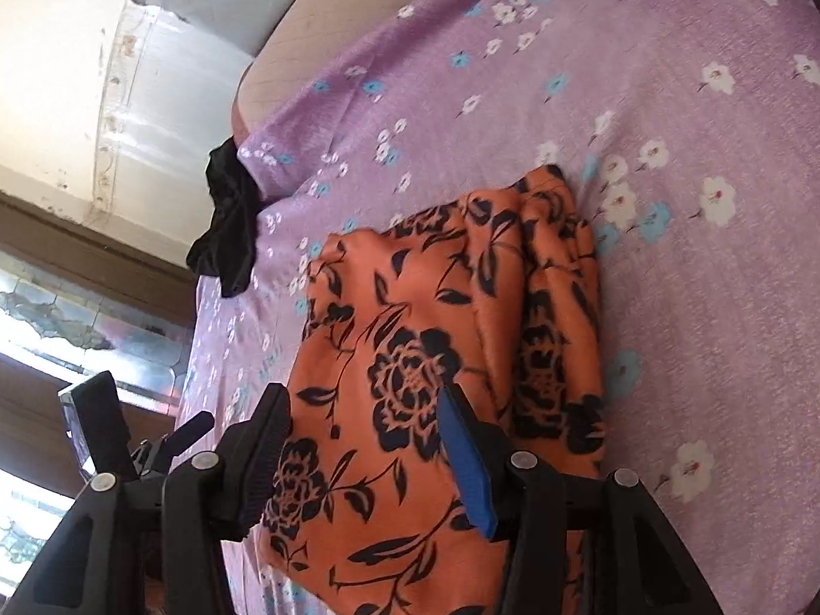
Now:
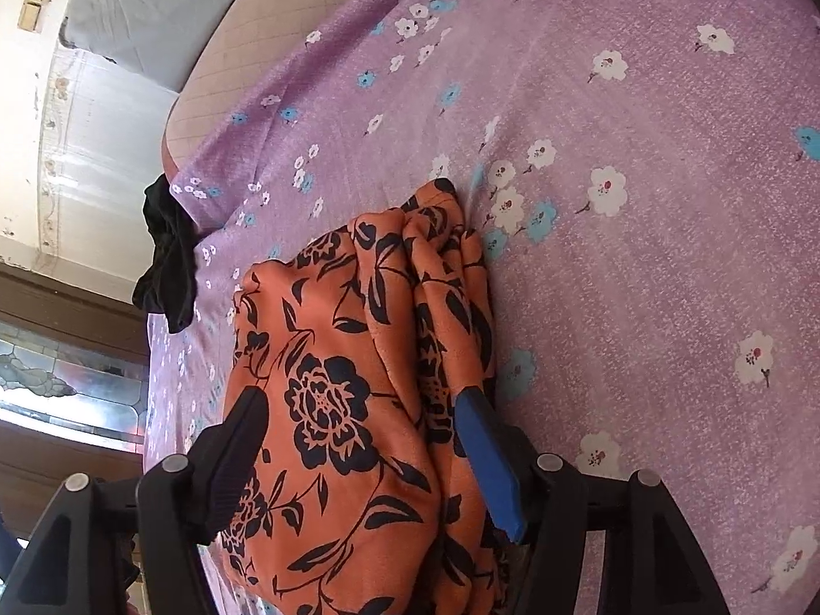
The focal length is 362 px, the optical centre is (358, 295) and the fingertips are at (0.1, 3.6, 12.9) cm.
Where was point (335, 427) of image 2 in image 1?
[422, 408]
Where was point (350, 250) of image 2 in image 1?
[459, 225]
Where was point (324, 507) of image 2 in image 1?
[402, 496]
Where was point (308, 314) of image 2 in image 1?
[406, 286]
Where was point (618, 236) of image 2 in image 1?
[726, 246]
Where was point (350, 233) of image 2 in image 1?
[460, 208]
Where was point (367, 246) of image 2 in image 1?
[481, 221]
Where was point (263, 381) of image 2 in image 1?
[347, 354]
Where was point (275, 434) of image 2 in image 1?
[349, 410]
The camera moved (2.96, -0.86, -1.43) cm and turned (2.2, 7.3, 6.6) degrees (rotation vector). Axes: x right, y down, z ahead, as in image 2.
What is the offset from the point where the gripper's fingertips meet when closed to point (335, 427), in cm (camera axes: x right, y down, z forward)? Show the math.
Same point in image 1: (422, 408)
Lens distortion: too large to triangulate
Estimated depth ≈ 16.9 cm
Right of the camera ≈ -1.1 cm
Down from the camera ≈ 6.4 cm
Offset = (right, down, depth) - fingertips = (-1.1, 6.4, 16.9) - (0.1, 3.6, 12.9) = (-1.2, 2.8, 4.0) cm
Between the fingers? no
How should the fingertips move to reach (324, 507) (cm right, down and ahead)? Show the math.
Same point in image 1: (402, 496)
Lens distortion: too large to triangulate
Estimated depth ≈ 15.8 cm
Right of the camera ≈ -1.7 cm
Down from the camera ≈ 10.5 cm
Offset = (right, down, depth) - fingertips = (-1.7, 10.5, 15.8) - (0.1, 3.6, 12.9) = (-1.8, 6.9, 2.9) cm
Between the fingers? no
